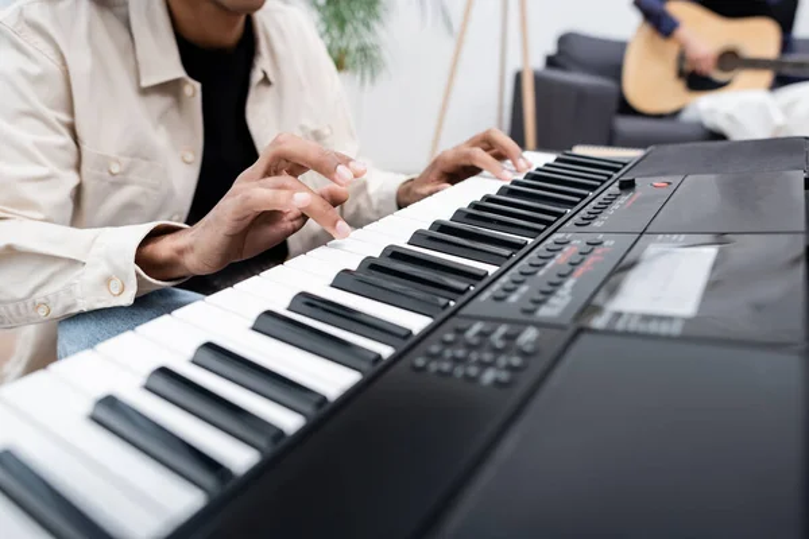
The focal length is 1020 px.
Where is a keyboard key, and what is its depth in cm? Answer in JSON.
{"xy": [154, 408], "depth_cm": 54.6}
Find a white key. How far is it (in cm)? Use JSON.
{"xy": [235, 342], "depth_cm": 60.5}
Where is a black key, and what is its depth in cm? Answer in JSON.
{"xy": [161, 445], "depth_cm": 51.8}
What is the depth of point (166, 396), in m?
0.56
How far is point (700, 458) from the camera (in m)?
0.46
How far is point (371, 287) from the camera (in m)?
0.67
